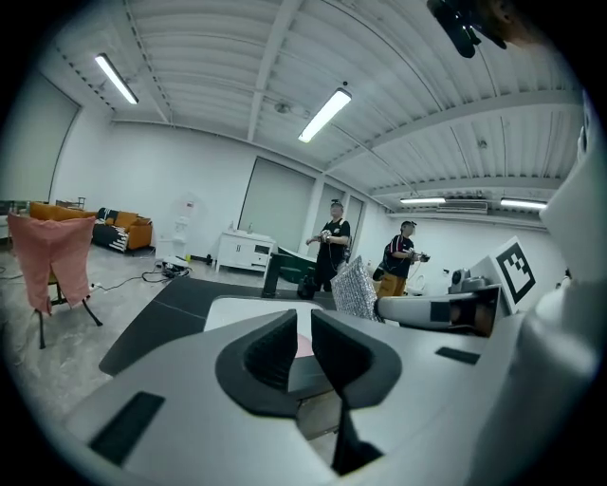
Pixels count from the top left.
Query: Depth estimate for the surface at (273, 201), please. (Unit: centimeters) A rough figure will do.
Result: 317 cm
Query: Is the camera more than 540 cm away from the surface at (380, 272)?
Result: no
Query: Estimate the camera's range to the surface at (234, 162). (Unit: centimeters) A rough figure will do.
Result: 263 cm
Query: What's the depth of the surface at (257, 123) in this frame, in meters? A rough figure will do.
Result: 2.13 m
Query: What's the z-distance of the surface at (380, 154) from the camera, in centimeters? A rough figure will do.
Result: 224 cm
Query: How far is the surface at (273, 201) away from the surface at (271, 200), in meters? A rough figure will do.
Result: 0.05 m
